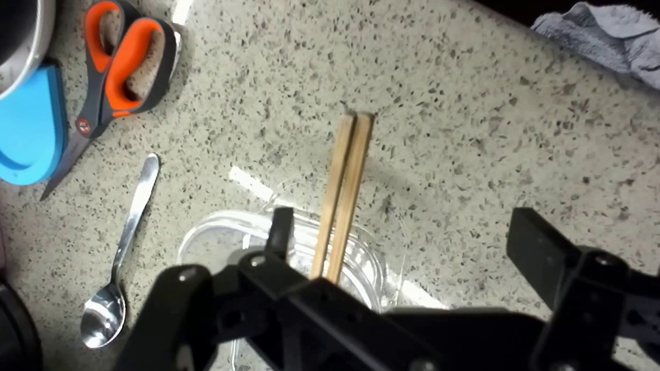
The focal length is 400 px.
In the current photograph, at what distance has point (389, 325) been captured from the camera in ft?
0.27

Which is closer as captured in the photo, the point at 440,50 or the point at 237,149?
the point at 440,50

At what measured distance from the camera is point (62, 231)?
1.145 feet

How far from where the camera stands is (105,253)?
33.7cm

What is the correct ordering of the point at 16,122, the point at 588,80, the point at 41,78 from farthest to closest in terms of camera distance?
the point at 16,122
the point at 41,78
the point at 588,80

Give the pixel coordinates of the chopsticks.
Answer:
(343, 197)

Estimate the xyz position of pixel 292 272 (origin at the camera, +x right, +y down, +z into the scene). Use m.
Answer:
(-0.010, 0.024, 0.112)

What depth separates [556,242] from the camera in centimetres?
13.1

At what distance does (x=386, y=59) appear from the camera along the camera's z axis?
0.742 feet

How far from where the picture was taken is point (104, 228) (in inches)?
13.00

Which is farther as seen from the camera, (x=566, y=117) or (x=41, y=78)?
(x=41, y=78)

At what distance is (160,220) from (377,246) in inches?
6.77

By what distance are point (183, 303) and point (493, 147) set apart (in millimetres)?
182

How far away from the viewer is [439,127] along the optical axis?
225 mm

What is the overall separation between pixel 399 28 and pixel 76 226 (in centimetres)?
30.9

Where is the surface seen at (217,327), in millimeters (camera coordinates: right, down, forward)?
(-32, 40, 113)

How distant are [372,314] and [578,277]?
5.6 centimetres

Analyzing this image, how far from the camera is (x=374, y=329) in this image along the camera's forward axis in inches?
3.17

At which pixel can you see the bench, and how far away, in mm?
(457,124), 222 mm
